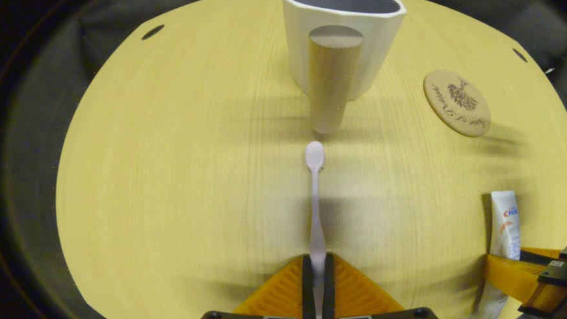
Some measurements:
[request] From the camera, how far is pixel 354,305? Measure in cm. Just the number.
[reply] 7.2
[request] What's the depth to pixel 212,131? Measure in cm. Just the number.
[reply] 17.9
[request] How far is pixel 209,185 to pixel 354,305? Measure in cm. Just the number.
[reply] 14.3
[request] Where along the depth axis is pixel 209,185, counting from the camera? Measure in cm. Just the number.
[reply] 16.4
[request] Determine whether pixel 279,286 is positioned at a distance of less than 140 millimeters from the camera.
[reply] Yep.
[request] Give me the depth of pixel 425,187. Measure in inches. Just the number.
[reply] 5.5
